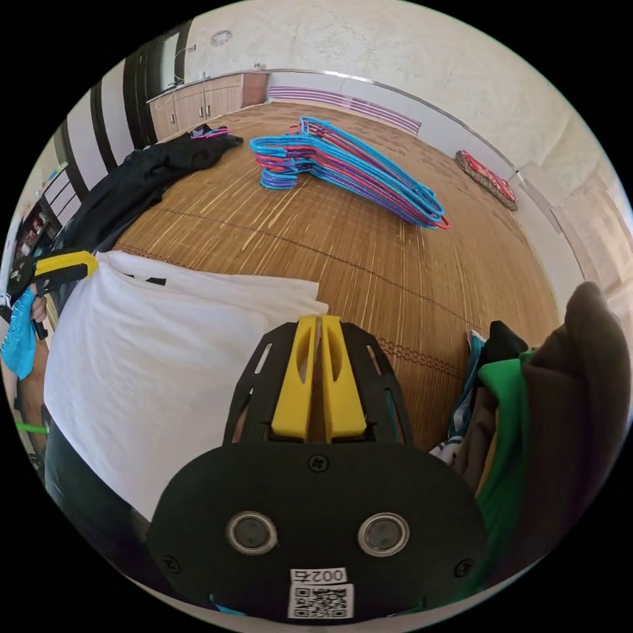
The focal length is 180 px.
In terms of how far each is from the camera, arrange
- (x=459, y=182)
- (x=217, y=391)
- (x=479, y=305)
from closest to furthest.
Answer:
1. (x=217, y=391)
2. (x=479, y=305)
3. (x=459, y=182)

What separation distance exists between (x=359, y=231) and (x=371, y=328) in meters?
0.157

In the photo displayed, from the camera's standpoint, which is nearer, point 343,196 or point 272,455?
point 272,455

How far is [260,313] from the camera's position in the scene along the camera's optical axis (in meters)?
0.170

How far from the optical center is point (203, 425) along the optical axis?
0.123m

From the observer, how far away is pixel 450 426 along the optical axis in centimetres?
17.7

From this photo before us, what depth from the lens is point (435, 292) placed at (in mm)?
250

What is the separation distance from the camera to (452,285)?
0.876ft

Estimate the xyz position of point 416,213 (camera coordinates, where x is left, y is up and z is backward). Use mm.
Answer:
(-154, 169, -240)

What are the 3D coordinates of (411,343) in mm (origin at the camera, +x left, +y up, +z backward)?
(-114, -28, -208)

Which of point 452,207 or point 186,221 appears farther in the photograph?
point 452,207

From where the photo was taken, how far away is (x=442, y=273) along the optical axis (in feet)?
0.892

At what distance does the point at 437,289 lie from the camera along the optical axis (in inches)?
10.00

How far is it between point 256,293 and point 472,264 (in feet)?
1.428

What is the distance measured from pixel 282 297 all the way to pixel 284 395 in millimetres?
129

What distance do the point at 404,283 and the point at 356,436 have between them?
232 millimetres

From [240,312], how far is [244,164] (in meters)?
0.362

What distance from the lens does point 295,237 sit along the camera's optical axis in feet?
0.762

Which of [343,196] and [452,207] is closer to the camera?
[343,196]

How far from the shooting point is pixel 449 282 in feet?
0.880

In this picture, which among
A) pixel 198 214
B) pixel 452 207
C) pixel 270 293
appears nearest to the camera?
pixel 270 293

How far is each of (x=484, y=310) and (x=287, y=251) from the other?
0.367 metres

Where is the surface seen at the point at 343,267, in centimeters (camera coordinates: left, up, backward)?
(-3.1, 6.8, -22.8)
